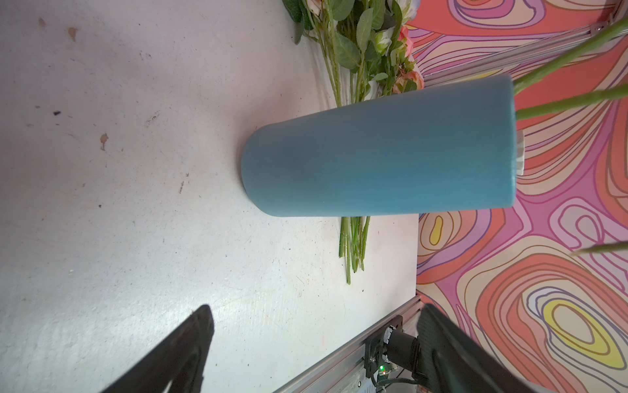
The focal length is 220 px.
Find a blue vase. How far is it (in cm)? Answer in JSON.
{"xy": [417, 152], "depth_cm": 12.5}
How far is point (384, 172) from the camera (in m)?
0.14
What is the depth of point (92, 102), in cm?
14.6
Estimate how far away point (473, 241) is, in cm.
67.4
